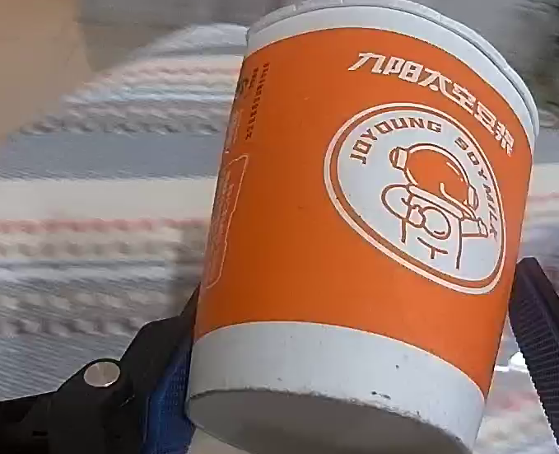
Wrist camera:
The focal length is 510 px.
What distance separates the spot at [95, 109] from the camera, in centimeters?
28.8 cm

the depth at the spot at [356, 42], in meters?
0.097 m

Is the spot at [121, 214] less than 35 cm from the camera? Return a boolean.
true

